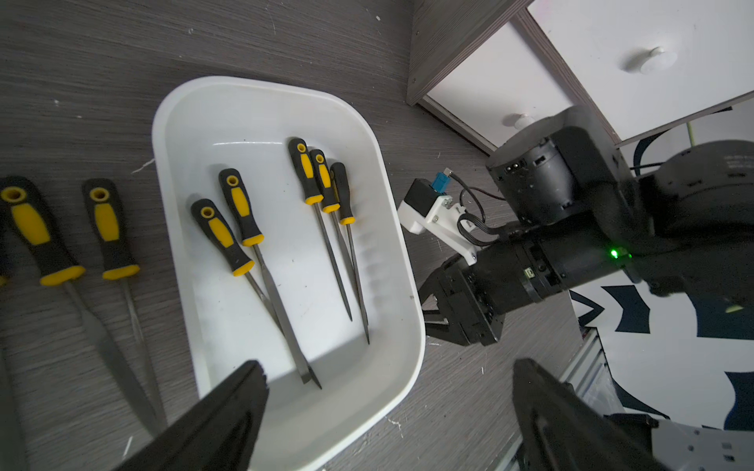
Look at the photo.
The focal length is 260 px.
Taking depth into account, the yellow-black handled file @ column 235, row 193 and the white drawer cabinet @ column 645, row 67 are forty-five centimetres apart.
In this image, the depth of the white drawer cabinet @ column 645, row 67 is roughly thirty centimetres.
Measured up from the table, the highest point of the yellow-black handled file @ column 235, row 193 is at two centimetres.
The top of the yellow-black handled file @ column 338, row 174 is two centimetres above the table.
